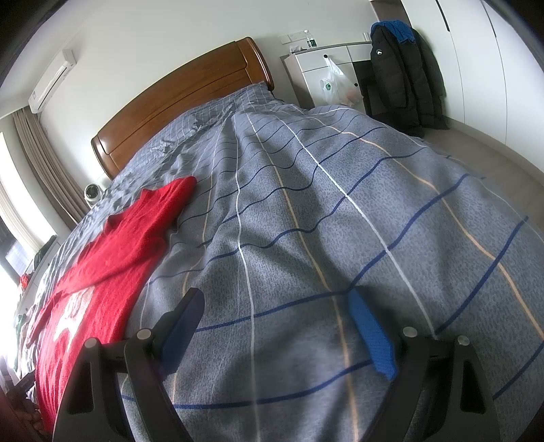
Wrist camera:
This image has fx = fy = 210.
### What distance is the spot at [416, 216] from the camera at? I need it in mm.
96

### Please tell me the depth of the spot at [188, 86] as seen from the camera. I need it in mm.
1246

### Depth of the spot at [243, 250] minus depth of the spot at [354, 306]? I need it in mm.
58

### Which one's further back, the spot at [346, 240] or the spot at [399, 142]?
spot at [399, 142]

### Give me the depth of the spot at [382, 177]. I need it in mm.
129

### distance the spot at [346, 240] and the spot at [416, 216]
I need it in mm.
44

